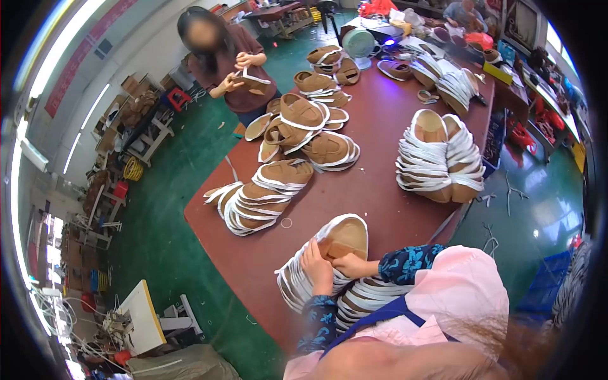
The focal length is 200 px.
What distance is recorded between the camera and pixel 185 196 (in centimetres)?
206.3

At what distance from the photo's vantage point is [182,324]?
4.012 ft

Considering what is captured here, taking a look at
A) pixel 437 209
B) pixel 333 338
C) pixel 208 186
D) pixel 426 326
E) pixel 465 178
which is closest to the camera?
pixel 426 326

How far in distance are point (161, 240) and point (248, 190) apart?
75.81 inches

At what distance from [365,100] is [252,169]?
2.326 ft

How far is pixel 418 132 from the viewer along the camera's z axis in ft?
2.19

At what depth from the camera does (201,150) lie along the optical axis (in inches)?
83.83

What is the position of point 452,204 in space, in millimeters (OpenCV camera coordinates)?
(637, 57, 635)

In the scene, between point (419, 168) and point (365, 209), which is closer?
point (419, 168)

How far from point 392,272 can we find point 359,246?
191mm

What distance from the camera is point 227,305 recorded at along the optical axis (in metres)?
1.46

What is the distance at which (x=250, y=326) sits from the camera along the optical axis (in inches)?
53.20

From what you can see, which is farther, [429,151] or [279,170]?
[279,170]

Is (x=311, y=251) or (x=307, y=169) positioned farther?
(x=307, y=169)

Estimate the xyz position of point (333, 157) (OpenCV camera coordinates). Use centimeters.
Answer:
(13.7, -13.7, 79.7)

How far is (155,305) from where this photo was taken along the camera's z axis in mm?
1546

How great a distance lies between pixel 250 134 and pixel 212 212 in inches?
19.00

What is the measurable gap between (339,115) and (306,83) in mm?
265

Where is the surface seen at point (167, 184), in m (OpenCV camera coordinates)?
(-1.794, -0.083, 2.184)

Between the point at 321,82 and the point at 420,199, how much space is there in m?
0.76

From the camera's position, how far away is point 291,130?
79.0cm

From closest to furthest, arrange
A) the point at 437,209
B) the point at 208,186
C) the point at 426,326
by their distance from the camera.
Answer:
the point at 426,326 → the point at 437,209 → the point at 208,186

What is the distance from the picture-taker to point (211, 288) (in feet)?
5.09
